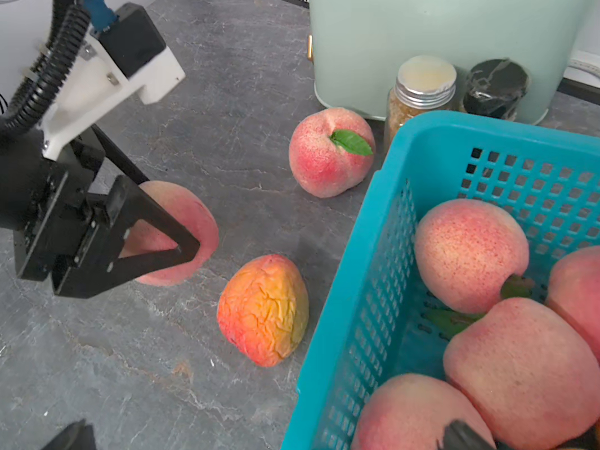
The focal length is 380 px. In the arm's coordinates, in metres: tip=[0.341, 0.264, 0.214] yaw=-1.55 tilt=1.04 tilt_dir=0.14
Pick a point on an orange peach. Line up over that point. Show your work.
Orange peach: pixel (265, 294)
Spot straight below the gripper: (312, 421)
Offset right in the picture ≈ -0.033 m
Offset up in the picture ≈ 0.074 m
Picture right, in the arm's axes = (cos(yaw), sin(yaw)) = (cos(-1.55), sin(-1.55)) = (0.021, -1.000)
Picture up, in the arm's axes = (-sin(yaw), cos(yaw)) = (1.000, 0.021)
Move = offset right * picture right + offset up * picture up = -0.033 * (0.021, -1.000) + 0.074 * (1.000, 0.021) = (0.073, 0.035) m
Goal = tip + move = (0.341, 0.264) + (0.073, 0.035) = (0.414, 0.299) m
Length of the move = sqrt(0.073^2 + 0.035^2) = 0.081 m
Lined up before the move (within 0.02 m)? 0.081 >= 0.02, so no
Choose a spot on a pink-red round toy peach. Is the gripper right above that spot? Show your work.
Pink-red round toy peach: pixel (332, 144)
Spot straight below the gripper: (312, 421)
Offset right in the picture ≈ 0.023 m
Offset up in the picture ≈ 0.197 m
Picture right, in the arm's axes = (cos(yaw), sin(yaw)) = (cos(-1.55), sin(-1.55)) = (0.021, -1.000)
Picture up, in the arm's axes = (-sin(yaw), cos(yaw)) = (1.000, 0.021)
Move = offset right * picture right + offset up * picture up = 0.023 * (0.021, -1.000) + 0.197 * (1.000, 0.021) = (0.197, -0.019) m
Goal = tip + move = (0.341, 0.264) + (0.197, -0.019) = (0.538, 0.245) m
Length of the move = sqrt(0.197^2 + (-0.019)^2) = 0.198 m
Lined up (within 0.02 m)? 0.198 >= 0.02, so no
